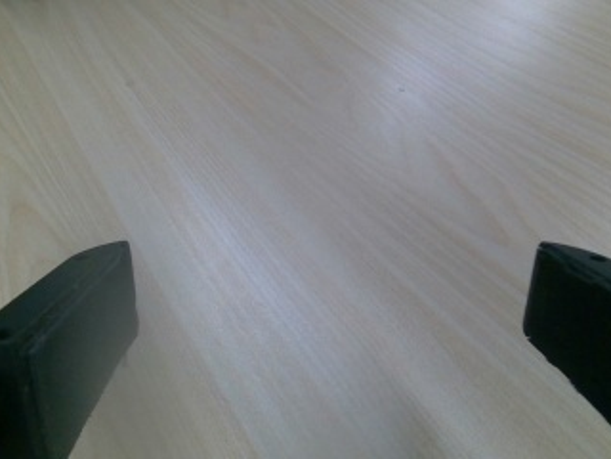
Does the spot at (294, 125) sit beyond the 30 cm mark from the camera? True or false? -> False.
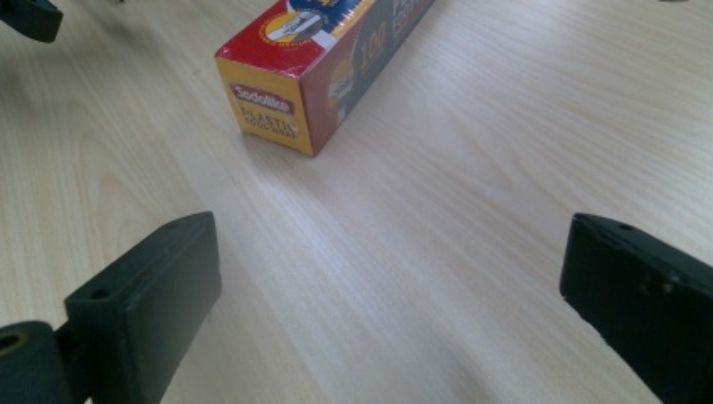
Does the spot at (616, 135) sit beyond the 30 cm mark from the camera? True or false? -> False.
